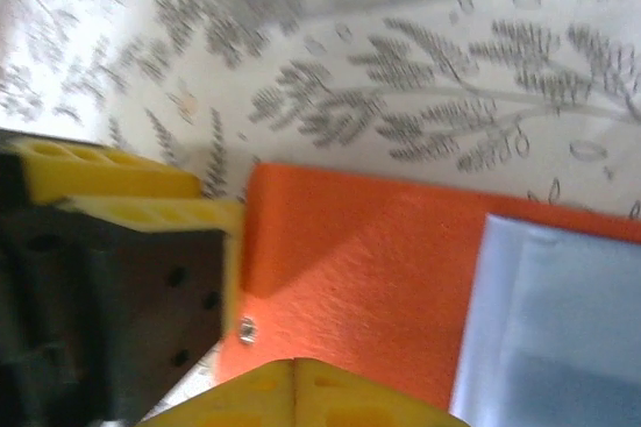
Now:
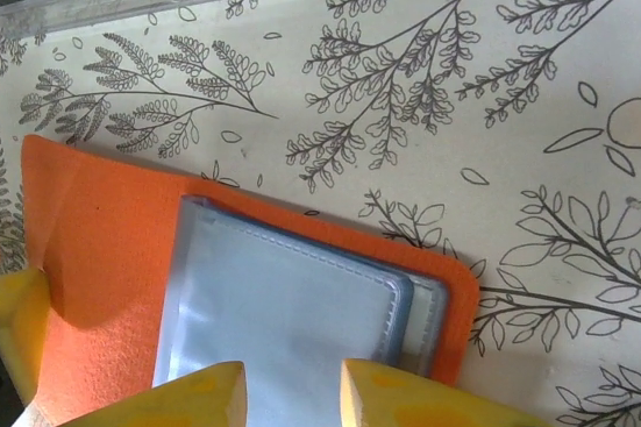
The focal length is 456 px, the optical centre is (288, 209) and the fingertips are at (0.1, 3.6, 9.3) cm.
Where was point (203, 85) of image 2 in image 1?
[543, 83]
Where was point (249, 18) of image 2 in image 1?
out of view
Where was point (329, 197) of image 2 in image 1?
out of view
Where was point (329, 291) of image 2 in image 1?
out of view
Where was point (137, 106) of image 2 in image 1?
[429, 106]
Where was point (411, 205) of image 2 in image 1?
out of view
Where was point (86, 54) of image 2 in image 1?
[355, 44]
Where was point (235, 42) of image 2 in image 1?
[609, 29]
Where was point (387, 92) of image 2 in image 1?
out of view
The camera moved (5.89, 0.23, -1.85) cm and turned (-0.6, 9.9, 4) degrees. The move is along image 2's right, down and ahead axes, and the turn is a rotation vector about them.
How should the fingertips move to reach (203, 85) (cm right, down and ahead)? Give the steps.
In image 1: (543, 83)
Lens distortion: small
With the camera's turn undone = (543, 83) rotated by (0.6, -9.9, -4) degrees = (440, 74)
Parallax in x = 440 − 203 = 237 px
Pixels from centre = 440 − 288 = 152 px
Depth = (focal length × move right − pixels from centre × move ahead) ÷ parallax = (456 × 5.89 − 152 × (-1.85)) ÷ 237 = (2685.84 − (-281.2)) ÷ 237 = 2967.04 ÷ 237 = 12.5 cm
Right of the camera = (x − centre x) × depth ÷ focal length = (203 − 288) × 12.5 ÷ 456 = -2.3 cm
Down from the camera = (y − centre y) × depth ÷ focal length = (85 − 209) × 12.5 ÷ 456 = -3.4 cm
Offset = (right, down, depth) − fingertips = (-2.3, -3.4, 12.5) − (0.1, 3.6, 9.3) = (-2.4, -7.0, 3.2) cm
Between the fingers? no
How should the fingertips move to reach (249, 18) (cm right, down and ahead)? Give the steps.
In image 1: out of view, so can't triangulate
Depth by eye ≈ 11.4 cm
Right of the camera = (x − centre x) × depth ÷ focal length = (249 − 288) × 11.4 ÷ 456 = -1.0 cm
Down from the camera = (y − centre y) × depth ÷ focal length = (18 − 209) × 11.4 ÷ 456 = -4.8 cm
Offset = (right, down, depth) − fingertips = (-1.0, -4.8, 11.4) − (0.1, 3.6, 9.3) = (-1.1, -8.4, 2.1) cm
Between the fingers? no
